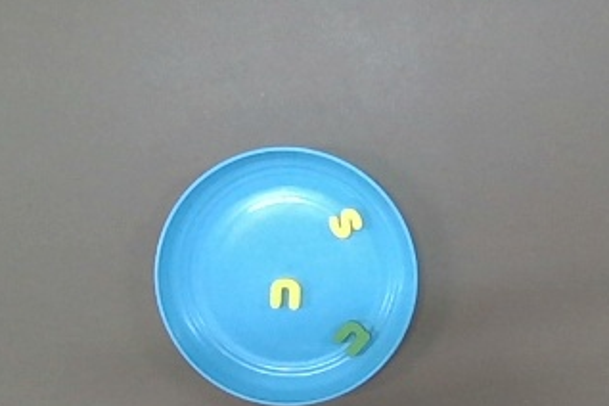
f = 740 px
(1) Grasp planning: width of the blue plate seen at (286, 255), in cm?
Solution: In reality, the blue plate seen at (286, 255) is 19.8 cm wide.
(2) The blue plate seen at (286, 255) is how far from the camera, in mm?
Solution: From the lens, the blue plate seen at (286, 255) is about 577 mm away.
